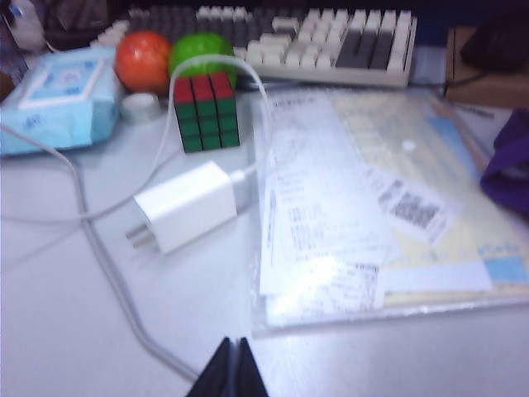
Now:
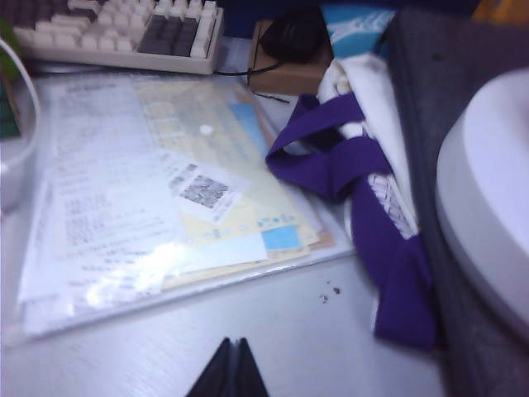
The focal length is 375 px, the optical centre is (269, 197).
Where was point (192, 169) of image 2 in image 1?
[398, 186]
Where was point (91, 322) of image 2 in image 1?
[321, 324]
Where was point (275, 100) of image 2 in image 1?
[475, 113]
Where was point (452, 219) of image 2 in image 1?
out of view
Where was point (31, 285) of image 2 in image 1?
[269, 281]
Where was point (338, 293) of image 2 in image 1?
out of view
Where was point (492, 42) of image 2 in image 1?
out of view
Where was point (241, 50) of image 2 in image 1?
[430, 58]
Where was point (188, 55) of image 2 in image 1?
[386, 69]
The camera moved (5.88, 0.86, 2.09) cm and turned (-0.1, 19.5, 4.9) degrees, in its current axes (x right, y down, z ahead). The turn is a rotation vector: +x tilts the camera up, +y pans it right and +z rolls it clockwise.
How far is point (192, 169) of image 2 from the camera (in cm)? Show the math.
Same point in image 1: (398, 186)
Lens distortion: small
With the camera's turn undone = (398, 186) rotated by (0.1, -19.5, -4.9) degrees = (264, 181)
Disparity in x = 264 - 192 = 72 px
Pixels from centre = 264 - 269 = -5 px
Depth = (focal length * move right - pixels from centre * move ahead) / disparity = (375 * 5.88 - (-5) * 2.09) / 72 = (2205 - (-10.45)) / 72 = 2215.45 / 72 = 30.8 cm
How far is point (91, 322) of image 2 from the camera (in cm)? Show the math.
Same point in image 1: (321, 324)
Lens distortion: small
With the camera's turn undone = (321, 324) rotated by (0.1, -19.5, -4.9) degrees = (203, 325)
Disparity in x = 203 - 91 = 112 px
Pixels from centre = 203 - 269 = -66 px
Depth = (focal length * move right - pixels from centre * move ahead) / disparity = (375 * 5.88 - (-66) * 2.09) / 112 = (2205 - (-137.94)) / 112 = 2342.94 / 112 = 20.9 cm
